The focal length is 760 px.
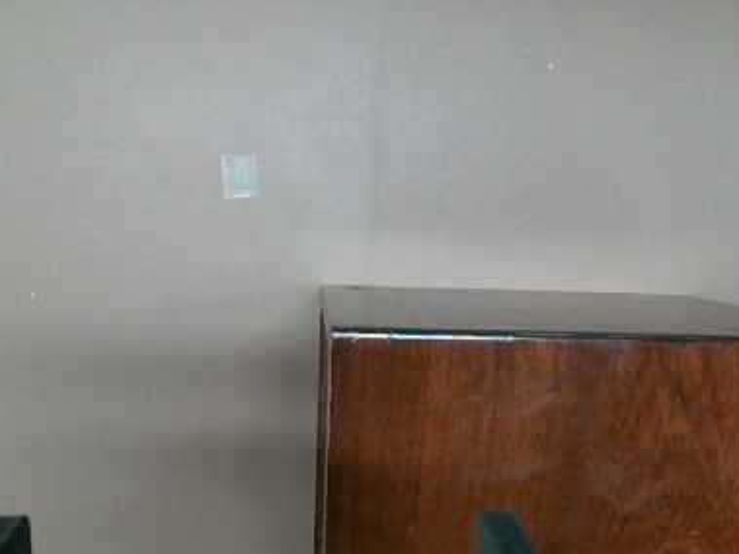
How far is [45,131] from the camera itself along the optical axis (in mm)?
502

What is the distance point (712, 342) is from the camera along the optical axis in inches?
13.32

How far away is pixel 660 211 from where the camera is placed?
55.1 cm

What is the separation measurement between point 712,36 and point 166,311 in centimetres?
42.9

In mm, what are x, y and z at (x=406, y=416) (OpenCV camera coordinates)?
(15, 59, 327)

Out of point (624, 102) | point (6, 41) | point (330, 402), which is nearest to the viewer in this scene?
point (330, 402)

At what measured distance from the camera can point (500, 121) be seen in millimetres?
534

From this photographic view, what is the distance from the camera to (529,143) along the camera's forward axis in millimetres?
538

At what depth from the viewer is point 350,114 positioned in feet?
1.72

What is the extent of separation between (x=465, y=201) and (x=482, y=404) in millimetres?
233

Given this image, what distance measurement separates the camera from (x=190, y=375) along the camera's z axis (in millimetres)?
524

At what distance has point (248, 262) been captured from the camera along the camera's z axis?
1.716 ft

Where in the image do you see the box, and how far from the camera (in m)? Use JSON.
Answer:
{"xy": [609, 500], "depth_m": 0.337}

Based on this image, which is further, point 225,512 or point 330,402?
point 225,512

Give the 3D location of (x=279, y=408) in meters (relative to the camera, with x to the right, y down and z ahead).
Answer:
(-0.064, 0.092, 0.532)

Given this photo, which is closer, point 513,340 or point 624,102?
point 513,340

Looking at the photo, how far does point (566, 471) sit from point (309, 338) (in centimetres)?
23.7

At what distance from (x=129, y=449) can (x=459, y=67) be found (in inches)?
13.92
